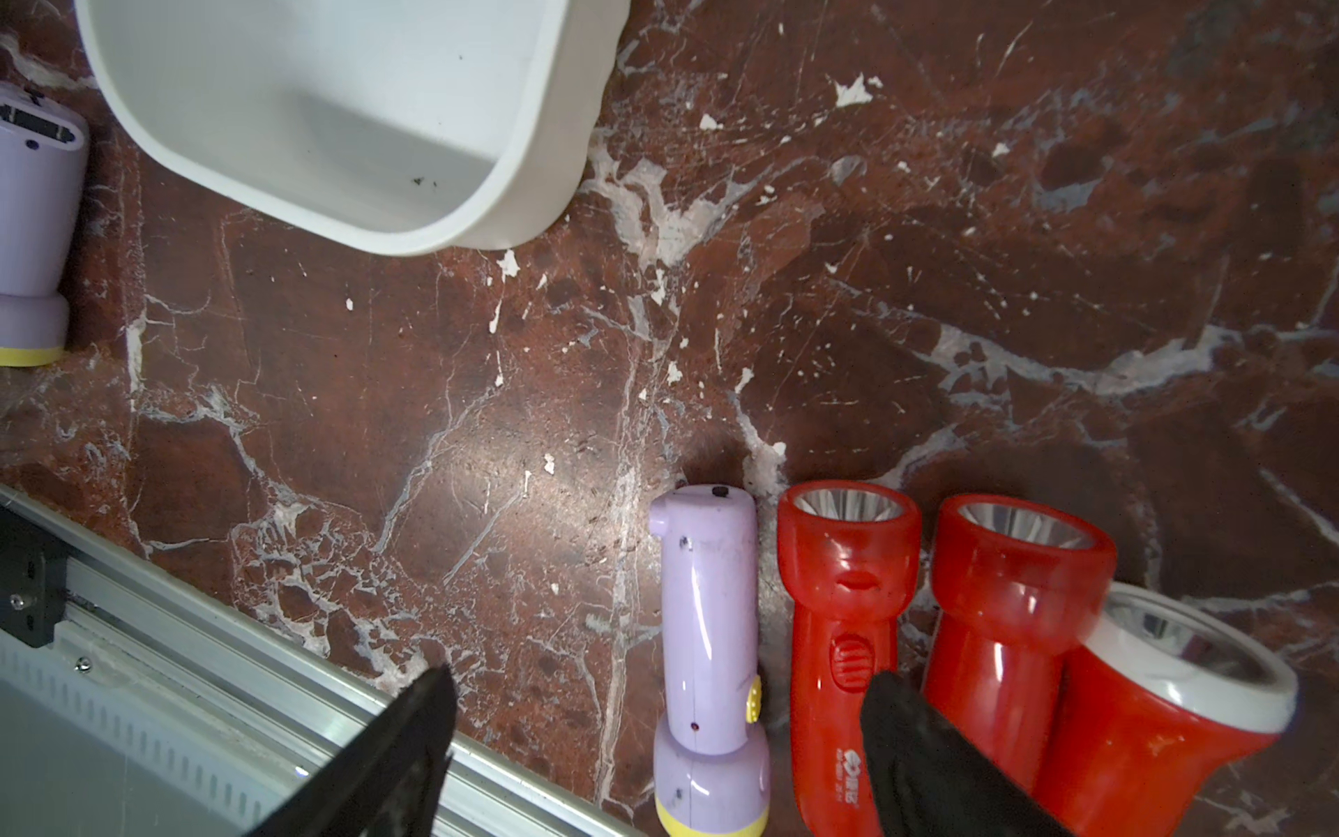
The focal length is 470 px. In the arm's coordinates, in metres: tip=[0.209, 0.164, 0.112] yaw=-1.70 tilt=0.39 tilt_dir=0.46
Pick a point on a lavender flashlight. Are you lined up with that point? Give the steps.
Lavender flashlight: pixel (713, 765)
Going straight down, the gripper lands at: (702, 544)
Error right in the image ≈ 0.007 m
Error up in the image ≈ -0.078 m
Image right, in the arm's axes = (cos(yaw), sin(yaw)) = (cos(-1.70), sin(-1.70)) = (-0.129, -0.992)
Image up, in the arm's axes = (-sin(yaw), cos(yaw)) = (0.992, -0.129)
Move = error right × image right + error up × image up = 0.007 × (-0.129, -0.992) + (-0.078) × (0.992, -0.129) = (-0.078, 0.003) m
Goal = tip + move = (0.209, 0.164) + (-0.078, 0.003) = (0.131, 0.167) m
Length of the move = √((-0.078)² + 0.003²) = 0.078 m
Lined up (within 0.02 m)? 0.078 ≥ 0.02, so no
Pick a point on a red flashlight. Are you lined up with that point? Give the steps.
Red flashlight: pixel (848, 527)
Going straight down, the gripper lands at: (702, 544)
Error right in the image ≈ 0.047 m
Error up in the image ≈ 0.013 m
Image right, in the arm's axes = (cos(yaw), sin(yaw)) = (cos(-1.70), sin(-1.70)) = (-0.129, -0.992)
Image up, in the arm's axes = (-sin(yaw), cos(yaw)) = (0.992, -0.129)
Move = error right × image right + error up × image up = 0.047 × (-0.129, -0.992) + 0.013 × (0.992, -0.129) = (0.007, -0.048) m
Goal = tip + move = (0.209, 0.164) + (0.007, -0.048) = (0.216, 0.116) m
Length of the move = √(0.007² + (-0.048)²) = 0.049 m
Lined up (within 0.02 m)? 0.049 ≥ 0.02, so no
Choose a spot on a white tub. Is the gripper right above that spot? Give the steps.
White tub: pixel (397, 123)
Going straight down, the gripper lands at: (702, 544)
Error right in the image ≈ -0.135 m
Error up in the image ≈ 0.151 m
Image right, in the arm's axes = (cos(yaw), sin(yaw)) = (cos(-1.70), sin(-1.70)) = (-0.129, -0.992)
Image up, in the arm's axes = (-sin(yaw), cos(yaw)) = (0.992, -0.129)
Move = error right × image right + error up × image up = -0.135 × (-0.129, -0.992) + 0.151 × (0.992, -0.129) = (0.167, 0.114) m
Goal = tip + move = (0.209, 0.164) + (0.167, 0.114) = (0.376, 0.278) m
Length of the move = √(0.167² + 0.114²) = 0.202 m
Lined up (within 0.02 m)? 0.202 ≥ 0.02, so no
